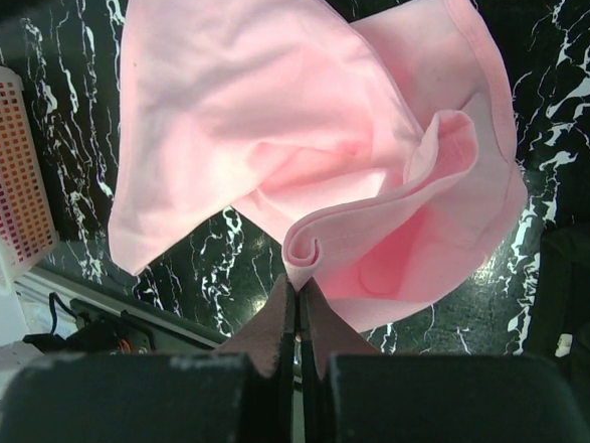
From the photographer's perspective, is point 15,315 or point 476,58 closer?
point 476,58

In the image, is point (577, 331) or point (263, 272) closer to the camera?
point (577, 331)

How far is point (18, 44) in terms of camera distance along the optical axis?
20.87 inches

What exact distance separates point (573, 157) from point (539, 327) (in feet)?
0.467

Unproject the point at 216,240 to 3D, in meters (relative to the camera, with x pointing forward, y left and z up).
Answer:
(0.474, 0.094, -0.022)

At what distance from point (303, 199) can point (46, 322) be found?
718 millimetres

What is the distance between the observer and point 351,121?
320 mm

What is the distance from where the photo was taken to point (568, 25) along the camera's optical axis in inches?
9.77

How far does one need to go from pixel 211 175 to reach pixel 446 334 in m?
0.278

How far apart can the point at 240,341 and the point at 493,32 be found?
28.4 centimetres

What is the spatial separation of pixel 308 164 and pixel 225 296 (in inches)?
9.15

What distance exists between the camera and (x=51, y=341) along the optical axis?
57.2cm

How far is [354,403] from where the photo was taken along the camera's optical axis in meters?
0.032

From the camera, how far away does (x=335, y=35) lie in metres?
0.301

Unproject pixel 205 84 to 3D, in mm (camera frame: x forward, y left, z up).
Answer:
(396, 89, 137)

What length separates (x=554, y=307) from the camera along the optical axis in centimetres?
30.6

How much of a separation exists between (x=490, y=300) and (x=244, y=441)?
0.344m

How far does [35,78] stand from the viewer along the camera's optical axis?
0.536 meters

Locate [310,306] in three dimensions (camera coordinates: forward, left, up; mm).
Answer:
(108, -4, -23)

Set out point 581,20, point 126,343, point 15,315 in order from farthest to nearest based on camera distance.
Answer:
point 15,315 → point 126,343 → point 581,20

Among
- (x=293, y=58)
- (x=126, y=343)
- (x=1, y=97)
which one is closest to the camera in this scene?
(x=293, y=58)

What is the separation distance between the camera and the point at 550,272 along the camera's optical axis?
29.9 centimetres

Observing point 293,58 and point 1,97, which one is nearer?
point 293,58
